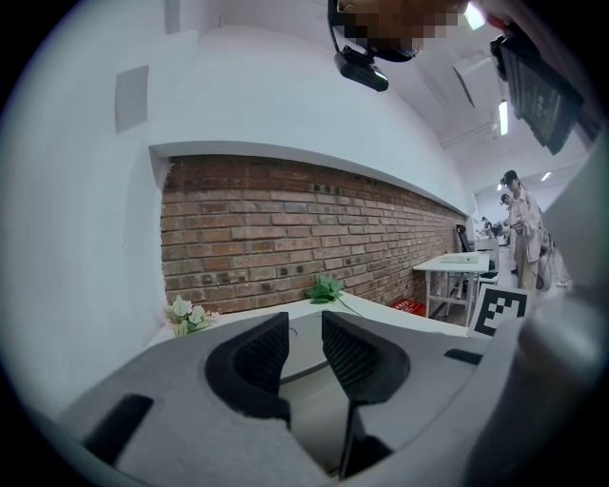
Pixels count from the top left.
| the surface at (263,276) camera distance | 58.6 cm. |
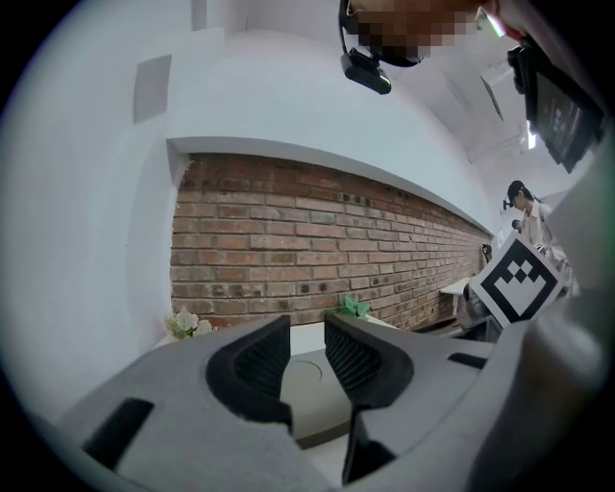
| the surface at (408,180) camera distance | 64.9 cm. |
